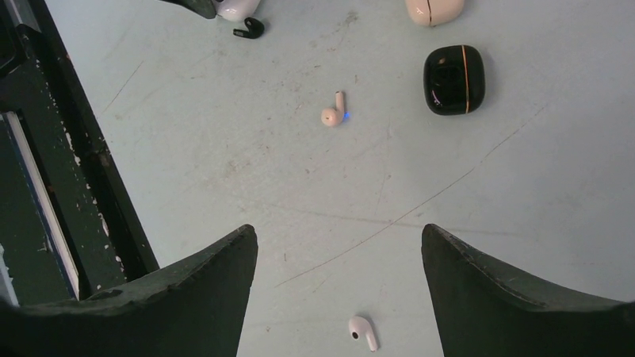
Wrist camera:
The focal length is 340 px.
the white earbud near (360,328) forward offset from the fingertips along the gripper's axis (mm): 6
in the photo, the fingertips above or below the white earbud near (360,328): above
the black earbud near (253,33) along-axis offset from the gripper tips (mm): 224
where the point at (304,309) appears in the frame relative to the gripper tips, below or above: below
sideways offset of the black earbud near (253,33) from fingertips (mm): left 77
